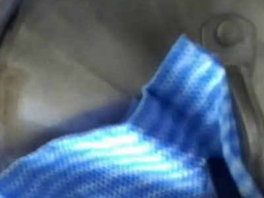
Q1. How far into the scene is the lid at (158, 14), counting from the camera?
(A) 44 millimetres
(B) 205 millimetres
(C) 95 millimetres
(D) 442 millimetres
A1. B

Q2. Say whether the spot at pixel (151, 128) is located less than 84 millimetres from the camera that shot this.
(A) Yes
(B) No
A2. B

Q3. Camera distance of the spot at pixel (103, 100)?
(A) 149 millimetres
(B) 216 millimetres
A3. B

Q4. Depth estimate for the spot at pixel (21, 1), please.
(A) 103 millimetres
(B) 53 millimetres
(C) 27 millimetres
(D) 200 millimetres
A4. D

